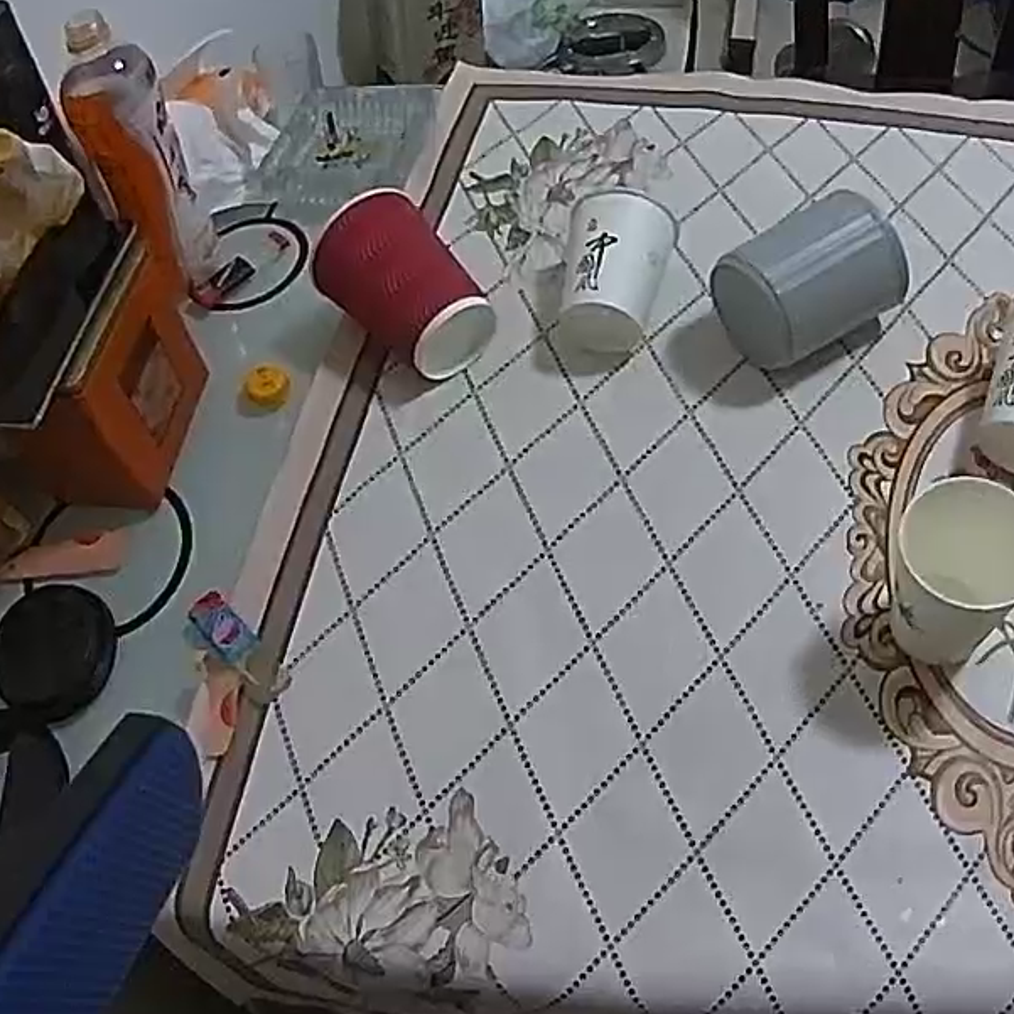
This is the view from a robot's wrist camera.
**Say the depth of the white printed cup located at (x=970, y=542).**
47.9 cm

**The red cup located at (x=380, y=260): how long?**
13.1 cm

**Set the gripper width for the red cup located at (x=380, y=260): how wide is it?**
7.4 cm

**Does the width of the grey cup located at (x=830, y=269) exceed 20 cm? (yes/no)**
No

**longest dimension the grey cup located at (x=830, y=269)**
12.3 cm

